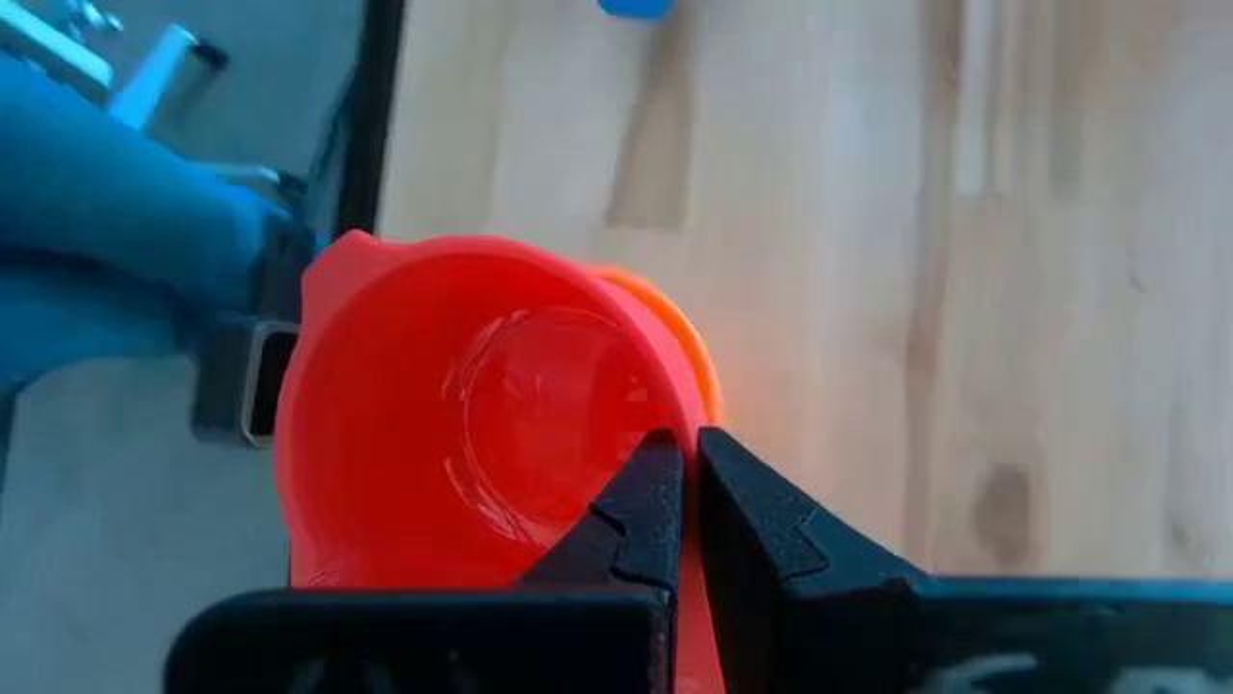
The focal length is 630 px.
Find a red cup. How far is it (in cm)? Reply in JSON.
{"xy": [490, 373], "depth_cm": 13.9}
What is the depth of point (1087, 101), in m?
0.21
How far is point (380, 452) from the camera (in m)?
0.13
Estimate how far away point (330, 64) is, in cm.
28.3
